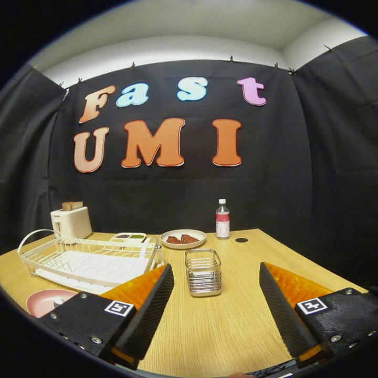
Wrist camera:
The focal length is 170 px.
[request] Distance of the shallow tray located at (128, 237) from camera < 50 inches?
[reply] Yes.
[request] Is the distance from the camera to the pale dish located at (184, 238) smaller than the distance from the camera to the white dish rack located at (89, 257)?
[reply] No.
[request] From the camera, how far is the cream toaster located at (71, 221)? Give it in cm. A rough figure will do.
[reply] It's 59 centimetres away.
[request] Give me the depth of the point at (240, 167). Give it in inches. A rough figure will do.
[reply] Looks like 35 inches.
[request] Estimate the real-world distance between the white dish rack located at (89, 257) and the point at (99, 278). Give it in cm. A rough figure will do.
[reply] About 22 centimetres, straight-line.
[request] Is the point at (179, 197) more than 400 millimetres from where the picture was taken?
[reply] Yes.
